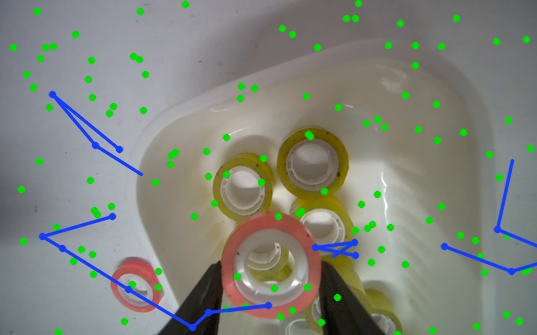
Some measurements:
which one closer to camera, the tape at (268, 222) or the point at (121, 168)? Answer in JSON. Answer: {"value": "tape at (268, 222)"}
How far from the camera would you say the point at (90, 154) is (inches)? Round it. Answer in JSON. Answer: {"value_in": 7}
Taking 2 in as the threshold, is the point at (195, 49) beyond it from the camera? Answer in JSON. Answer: {"value": true}
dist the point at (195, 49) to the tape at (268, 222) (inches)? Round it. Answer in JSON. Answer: {"value_in": 5}
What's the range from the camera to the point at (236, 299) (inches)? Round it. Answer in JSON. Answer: {"value_in": 3}
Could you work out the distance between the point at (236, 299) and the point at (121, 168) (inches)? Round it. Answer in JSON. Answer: {"value_in": 6}
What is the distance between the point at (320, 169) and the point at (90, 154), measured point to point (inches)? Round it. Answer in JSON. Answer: {"value_in": 8}
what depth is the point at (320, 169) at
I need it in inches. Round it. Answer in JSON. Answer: {"value_in": 5}
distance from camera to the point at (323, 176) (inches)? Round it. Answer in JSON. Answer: {"value_in": 5}
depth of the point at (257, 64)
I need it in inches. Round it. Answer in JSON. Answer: {"value_in": 5}
